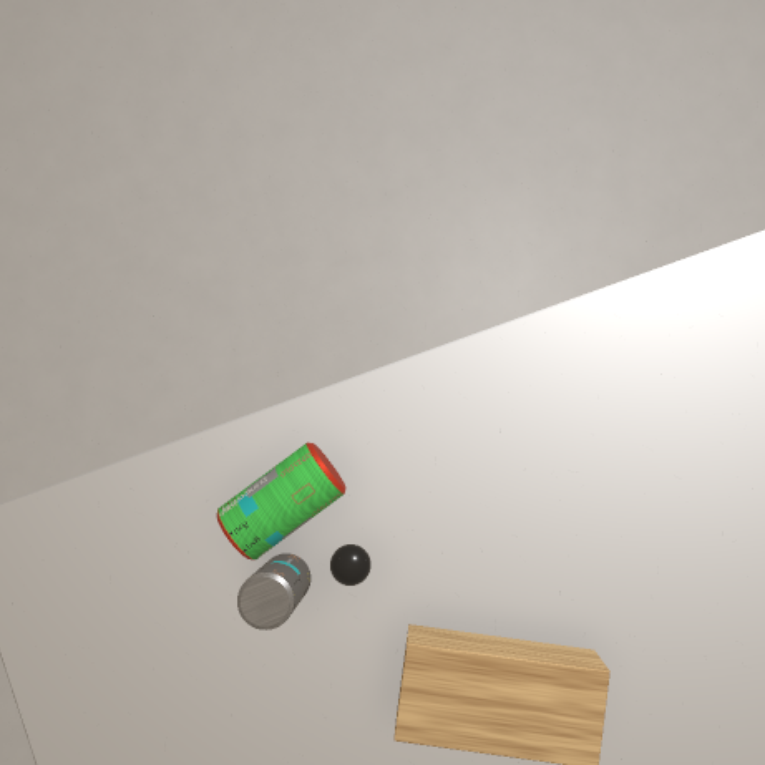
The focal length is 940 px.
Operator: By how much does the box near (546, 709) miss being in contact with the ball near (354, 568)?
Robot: 6.7 cm
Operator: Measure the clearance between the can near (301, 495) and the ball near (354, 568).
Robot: 4.2 cm
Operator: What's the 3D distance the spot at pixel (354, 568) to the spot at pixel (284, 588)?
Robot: 10.8 cm
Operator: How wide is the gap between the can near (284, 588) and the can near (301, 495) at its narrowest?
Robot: 0.9 cm
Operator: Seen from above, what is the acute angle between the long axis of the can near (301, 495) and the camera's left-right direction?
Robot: 36°
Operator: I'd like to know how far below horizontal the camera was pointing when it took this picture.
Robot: 86°
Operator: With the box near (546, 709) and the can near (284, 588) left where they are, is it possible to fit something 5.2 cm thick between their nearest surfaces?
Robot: yes
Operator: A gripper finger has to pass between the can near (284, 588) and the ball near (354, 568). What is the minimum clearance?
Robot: 2.4 cm
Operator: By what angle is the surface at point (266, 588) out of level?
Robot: 0°
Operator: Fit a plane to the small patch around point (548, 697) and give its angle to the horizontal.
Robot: 0°
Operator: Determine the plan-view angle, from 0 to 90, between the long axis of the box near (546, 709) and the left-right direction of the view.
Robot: 8°
